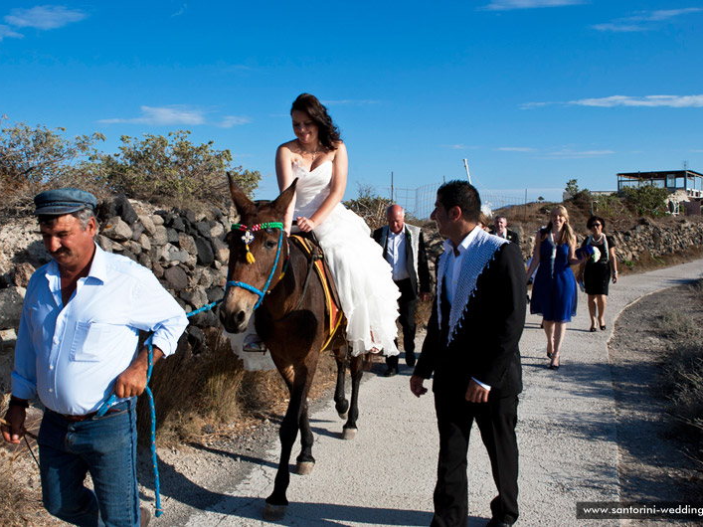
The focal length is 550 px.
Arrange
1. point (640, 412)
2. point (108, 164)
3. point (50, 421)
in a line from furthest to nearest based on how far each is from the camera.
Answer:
point (108, 164), point (640, 412), point (50, 421)

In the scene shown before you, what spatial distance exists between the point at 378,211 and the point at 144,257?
7.48 metres

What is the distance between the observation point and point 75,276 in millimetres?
2516

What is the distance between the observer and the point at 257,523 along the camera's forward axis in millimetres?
3689

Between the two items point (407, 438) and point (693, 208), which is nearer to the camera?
point (407, 438)

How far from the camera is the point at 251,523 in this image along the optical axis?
3684mm

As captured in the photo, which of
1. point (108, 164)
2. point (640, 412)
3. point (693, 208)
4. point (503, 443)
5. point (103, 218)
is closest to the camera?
point (503, 443)

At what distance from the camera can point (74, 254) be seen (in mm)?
2425

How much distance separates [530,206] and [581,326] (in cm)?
2211

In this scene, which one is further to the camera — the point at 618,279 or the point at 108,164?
the point at 618,279

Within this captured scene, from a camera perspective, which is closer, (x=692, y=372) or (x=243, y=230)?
(x=243, y=230)

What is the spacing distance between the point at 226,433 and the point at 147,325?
9.65 ft

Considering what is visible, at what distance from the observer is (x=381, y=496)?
4057 mm

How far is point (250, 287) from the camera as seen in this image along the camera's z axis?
3.50 meters

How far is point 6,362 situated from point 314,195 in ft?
10.0

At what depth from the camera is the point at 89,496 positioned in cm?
261

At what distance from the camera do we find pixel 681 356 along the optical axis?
708cm

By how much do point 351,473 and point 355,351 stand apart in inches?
42.2

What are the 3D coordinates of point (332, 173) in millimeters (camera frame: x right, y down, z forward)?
(-170, -802, 4907)

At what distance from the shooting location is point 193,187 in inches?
375

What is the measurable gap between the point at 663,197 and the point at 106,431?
126ft

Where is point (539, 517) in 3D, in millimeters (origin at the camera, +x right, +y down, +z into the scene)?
(1266, 1713, 3749)

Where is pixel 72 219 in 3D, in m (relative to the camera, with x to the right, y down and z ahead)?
(-1.23, -0.20, 2.41)
